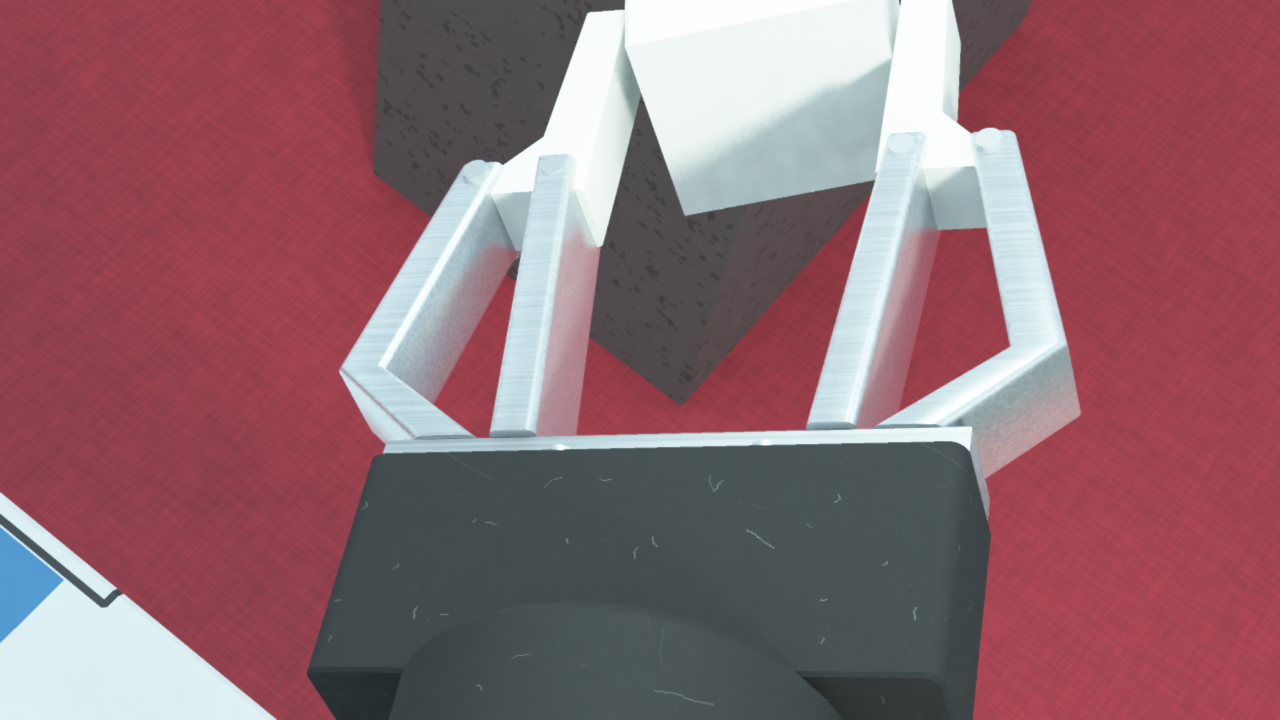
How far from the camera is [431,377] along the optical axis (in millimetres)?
415

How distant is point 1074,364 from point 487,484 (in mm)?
1360

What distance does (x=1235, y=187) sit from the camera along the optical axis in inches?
69.94

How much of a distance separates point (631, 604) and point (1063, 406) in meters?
0.079

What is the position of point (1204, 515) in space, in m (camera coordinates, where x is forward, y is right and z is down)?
(1.647, 0.396, 0.109)

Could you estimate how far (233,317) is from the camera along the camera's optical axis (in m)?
1.623

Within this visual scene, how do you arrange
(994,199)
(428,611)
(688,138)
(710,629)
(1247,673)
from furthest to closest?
(1247,673) → (688,138) → (994,199) → (428,611) → (710,629)

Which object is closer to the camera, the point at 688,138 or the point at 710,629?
the point at 710,629

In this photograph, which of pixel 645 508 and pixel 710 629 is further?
pixel 645 508

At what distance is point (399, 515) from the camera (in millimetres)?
372

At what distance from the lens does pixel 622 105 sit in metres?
0.443

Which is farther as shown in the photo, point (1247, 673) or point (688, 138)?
point (1247, 673)

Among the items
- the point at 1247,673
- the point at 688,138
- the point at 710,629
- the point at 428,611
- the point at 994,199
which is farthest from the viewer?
the point at 1247,673

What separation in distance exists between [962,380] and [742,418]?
1.272 m

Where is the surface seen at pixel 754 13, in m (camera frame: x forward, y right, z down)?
(0.415, 0.020, -0.061)

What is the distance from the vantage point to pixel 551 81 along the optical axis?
1431 millimetres

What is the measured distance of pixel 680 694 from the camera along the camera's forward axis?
31.6 cm

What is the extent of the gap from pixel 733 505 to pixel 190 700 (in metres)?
0.385

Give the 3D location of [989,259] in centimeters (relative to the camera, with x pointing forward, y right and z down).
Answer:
(172.1, 25.6, -7.4)

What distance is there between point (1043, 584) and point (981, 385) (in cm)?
127.3

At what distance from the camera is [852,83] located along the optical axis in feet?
1.398

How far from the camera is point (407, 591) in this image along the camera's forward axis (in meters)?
0.362

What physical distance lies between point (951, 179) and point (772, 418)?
4.071 feet
